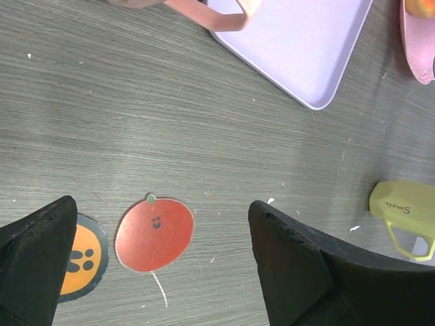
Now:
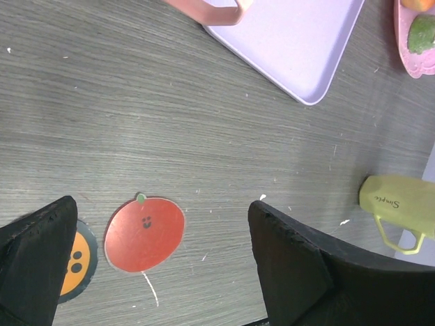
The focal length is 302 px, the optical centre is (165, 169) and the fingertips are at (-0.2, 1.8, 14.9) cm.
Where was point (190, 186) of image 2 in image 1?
[199, 188]
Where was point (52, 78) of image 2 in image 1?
[68, 82]
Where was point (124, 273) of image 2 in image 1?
[134, 272]
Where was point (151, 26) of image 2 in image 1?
[161, 34]
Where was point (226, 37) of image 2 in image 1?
[233, 44]
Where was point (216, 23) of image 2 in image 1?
[223, 29]
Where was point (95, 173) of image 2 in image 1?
[107, 173]
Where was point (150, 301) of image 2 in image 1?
[159, 302]
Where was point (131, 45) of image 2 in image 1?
[142, 52]
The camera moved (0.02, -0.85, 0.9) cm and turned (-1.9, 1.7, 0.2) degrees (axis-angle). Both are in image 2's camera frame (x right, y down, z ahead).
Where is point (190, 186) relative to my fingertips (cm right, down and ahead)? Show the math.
Match in image 1: (199, 188)
Lens distortion: small
Without the rotation = (199, 188) rotated by (1.9, -1.7, -0.2) degrees = (190, 178)
Parallax in y = 178 − 186 = -8 px, too small to triangulate
Depth by eye ≈ 31.0 cm
Right of the camera = (x − centre x) × depth ÷ focal length = (190 − 165) × 31.0 ÷ 302 = 2.6 cm
Down from the camera = (y − centre y) × depth ÷ focal length = (186 − 169) × 31.0 ÷ 302 = 1.7 cm
Offset = (right, down, depth) − fingertips = (2.6, 1.7, 31.0) − (-0.2, 1.8, 14.9) = (2.8, -0.1, 16.1) cm
Between the fingers? no
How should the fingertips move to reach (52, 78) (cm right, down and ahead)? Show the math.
Match in image 1: (68, 82)
Lens distortion: small
Without the rotation = (68, 82) rotated by (1.9, -1.7, -0.2) degrees = (57, 70)
Parallax in y = 70 − 78 = -8 px, too small to triangulate
Depth by eye ≈ 21.7 cm
Right of the camera = (x − centre x) × depth ÷ focal length = (52 − 165) × 21.7 ÷ 302 = -8.1 cm
Down from the camera = (y − centre y) × depth ÷ focal length = (78 − 169) × 21.7 ÷ 302 = -6.5 cm
Offset = (right, down, depth) − fingertips = (-8.1, -6.5, 21.7) − (-0.2, 1.8, 14.9) = (-7.9, -8.3, 6.8) cm
Between the fingers? no
